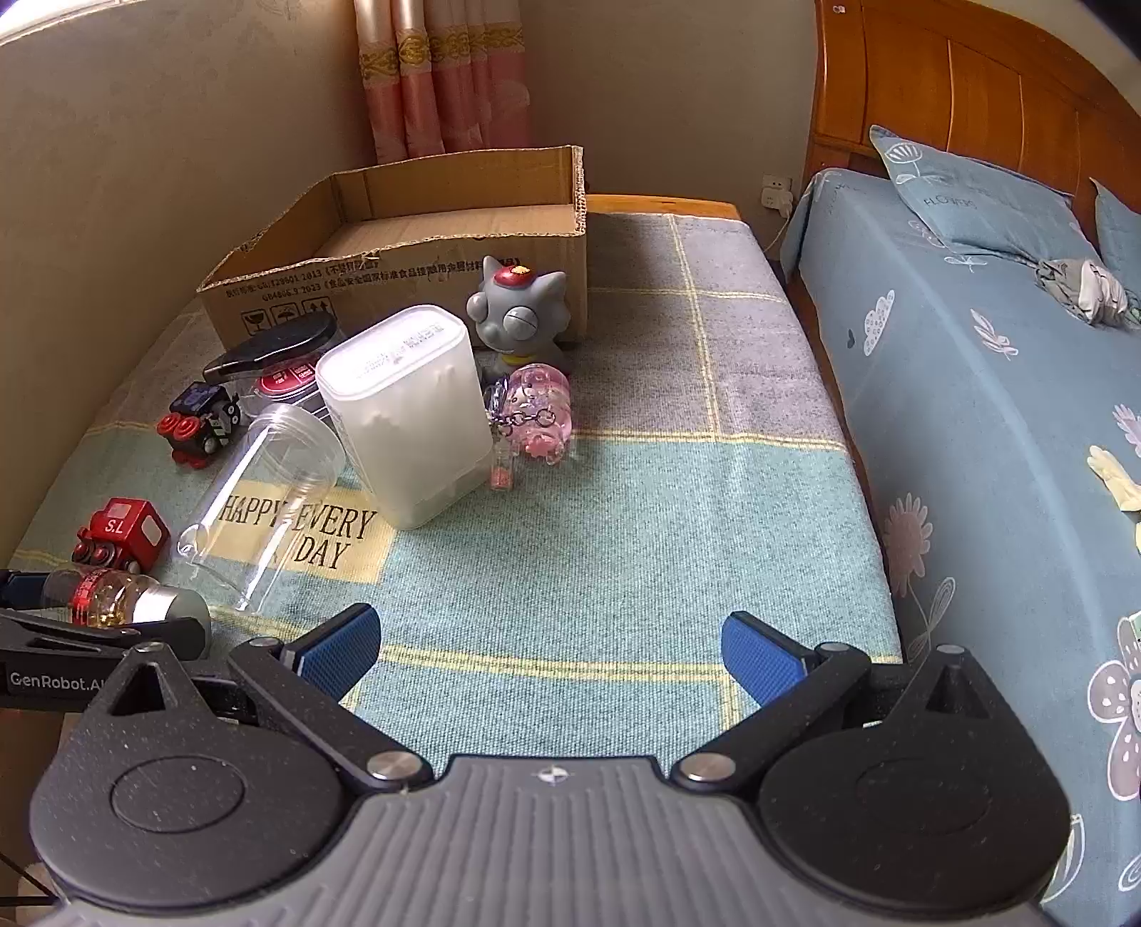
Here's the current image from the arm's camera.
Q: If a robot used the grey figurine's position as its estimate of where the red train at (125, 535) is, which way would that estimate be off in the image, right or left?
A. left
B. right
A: B. right
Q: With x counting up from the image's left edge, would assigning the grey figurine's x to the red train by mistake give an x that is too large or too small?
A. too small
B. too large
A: B. too large
